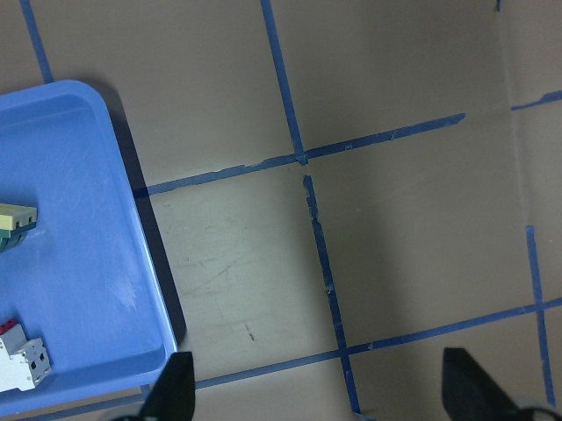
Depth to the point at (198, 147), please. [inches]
about 17.4 inches
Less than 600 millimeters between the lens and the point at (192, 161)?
yes
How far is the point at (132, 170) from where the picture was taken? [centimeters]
about 44.4 centimeters
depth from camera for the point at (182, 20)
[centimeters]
about 42.1 centimeters
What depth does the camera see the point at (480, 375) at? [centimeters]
about 12.3 centimeters
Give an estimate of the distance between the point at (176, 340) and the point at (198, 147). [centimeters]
about 22.7 centimeters
